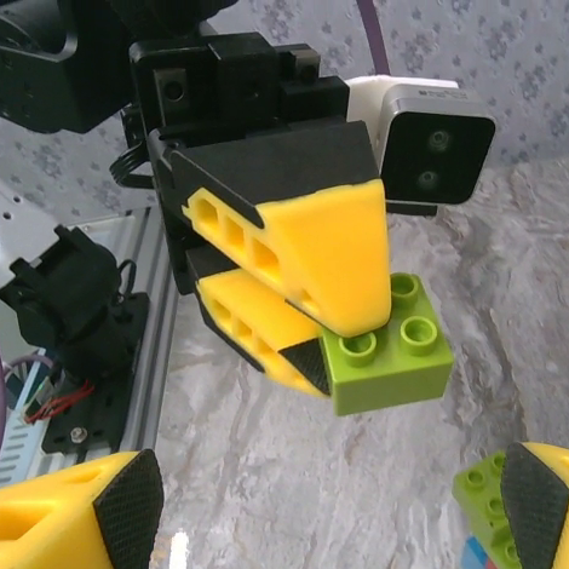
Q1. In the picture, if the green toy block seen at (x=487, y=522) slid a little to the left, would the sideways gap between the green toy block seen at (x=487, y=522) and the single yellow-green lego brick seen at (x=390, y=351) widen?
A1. No.

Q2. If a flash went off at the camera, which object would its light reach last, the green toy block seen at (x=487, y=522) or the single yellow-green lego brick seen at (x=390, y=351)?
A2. The green toy block.

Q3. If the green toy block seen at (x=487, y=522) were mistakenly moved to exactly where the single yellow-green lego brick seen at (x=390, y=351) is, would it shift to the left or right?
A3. Left.

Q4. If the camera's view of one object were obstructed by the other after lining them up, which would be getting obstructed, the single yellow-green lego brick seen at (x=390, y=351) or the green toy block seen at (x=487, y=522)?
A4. The green toy block.

